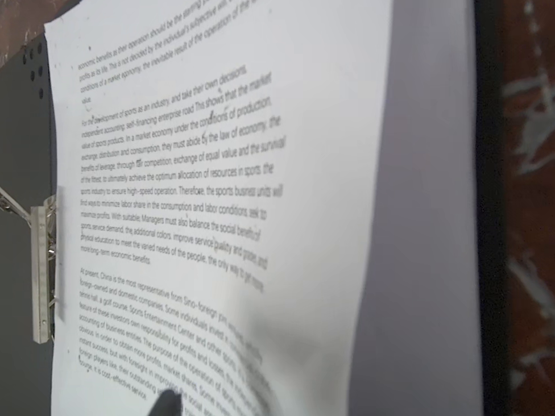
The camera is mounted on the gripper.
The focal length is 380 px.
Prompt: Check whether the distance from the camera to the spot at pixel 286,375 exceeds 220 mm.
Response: no

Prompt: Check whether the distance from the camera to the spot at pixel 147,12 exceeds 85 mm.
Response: yes

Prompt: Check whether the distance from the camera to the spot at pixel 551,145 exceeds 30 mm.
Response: yes

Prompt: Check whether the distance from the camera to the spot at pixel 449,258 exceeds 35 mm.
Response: yes

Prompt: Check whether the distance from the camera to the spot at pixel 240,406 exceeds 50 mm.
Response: yes

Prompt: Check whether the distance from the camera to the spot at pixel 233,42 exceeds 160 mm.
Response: no

